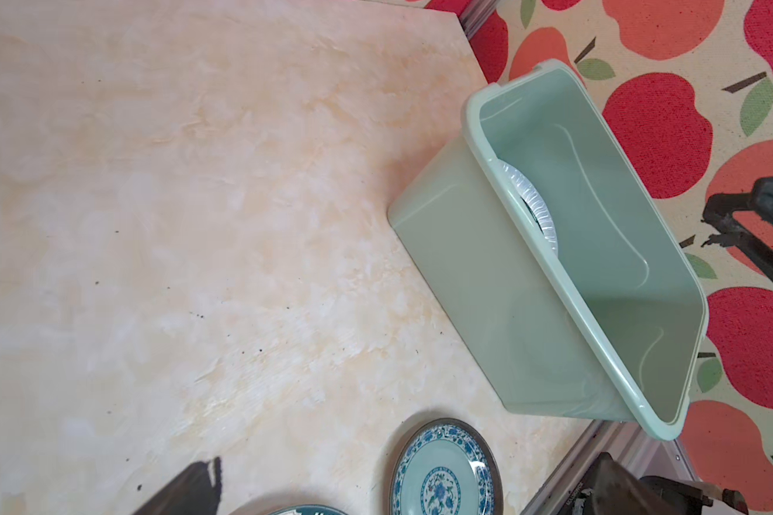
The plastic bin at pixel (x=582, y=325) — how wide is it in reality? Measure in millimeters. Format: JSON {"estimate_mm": 296}
